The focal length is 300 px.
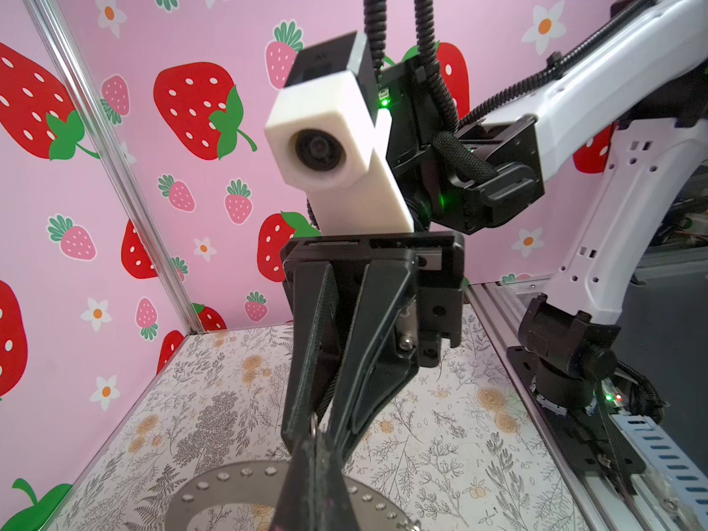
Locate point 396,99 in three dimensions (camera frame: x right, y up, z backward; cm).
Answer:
(2.4, 9.2, -18.6)

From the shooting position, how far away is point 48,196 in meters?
0.479

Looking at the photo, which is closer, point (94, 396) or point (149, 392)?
point (94, 396)

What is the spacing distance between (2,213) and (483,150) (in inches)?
26.67

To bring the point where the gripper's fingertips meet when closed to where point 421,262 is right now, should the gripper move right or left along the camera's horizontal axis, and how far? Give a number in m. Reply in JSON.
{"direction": "right", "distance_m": 0.047}

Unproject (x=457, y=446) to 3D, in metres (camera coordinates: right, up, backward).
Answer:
(0.139, -0.232, -0.418)

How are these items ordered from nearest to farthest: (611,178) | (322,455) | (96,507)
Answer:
(322,455)
(611,178)
(96,507)

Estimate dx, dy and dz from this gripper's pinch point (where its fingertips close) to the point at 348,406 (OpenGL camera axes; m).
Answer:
(0.011, 0.006, -0.018)

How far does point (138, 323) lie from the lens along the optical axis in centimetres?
63.5

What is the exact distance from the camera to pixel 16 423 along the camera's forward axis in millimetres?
381

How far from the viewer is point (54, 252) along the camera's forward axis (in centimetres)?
47.6

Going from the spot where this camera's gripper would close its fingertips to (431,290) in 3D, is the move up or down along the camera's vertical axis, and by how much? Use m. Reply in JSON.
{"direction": "up", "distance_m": 0.042}

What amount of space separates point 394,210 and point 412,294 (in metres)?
0.043

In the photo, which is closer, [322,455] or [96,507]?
[322,455]

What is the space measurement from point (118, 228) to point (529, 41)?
2.847 ft

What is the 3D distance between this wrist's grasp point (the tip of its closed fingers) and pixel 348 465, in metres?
0.380

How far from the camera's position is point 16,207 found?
42.8 cm

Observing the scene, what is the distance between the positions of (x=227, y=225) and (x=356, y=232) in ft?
1.982

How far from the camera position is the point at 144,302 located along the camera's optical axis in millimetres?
663

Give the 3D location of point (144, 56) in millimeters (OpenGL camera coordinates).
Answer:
(-411, 384, -548)

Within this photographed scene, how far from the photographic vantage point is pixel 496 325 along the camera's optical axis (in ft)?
1.989

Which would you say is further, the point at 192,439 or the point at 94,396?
the point at 94,396

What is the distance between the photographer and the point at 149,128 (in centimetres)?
60.0

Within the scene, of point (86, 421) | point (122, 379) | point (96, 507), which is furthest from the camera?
point (122, 379)

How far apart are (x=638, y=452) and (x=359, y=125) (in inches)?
19.71

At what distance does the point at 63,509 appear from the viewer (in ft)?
1.278

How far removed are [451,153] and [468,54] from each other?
1.488 feet
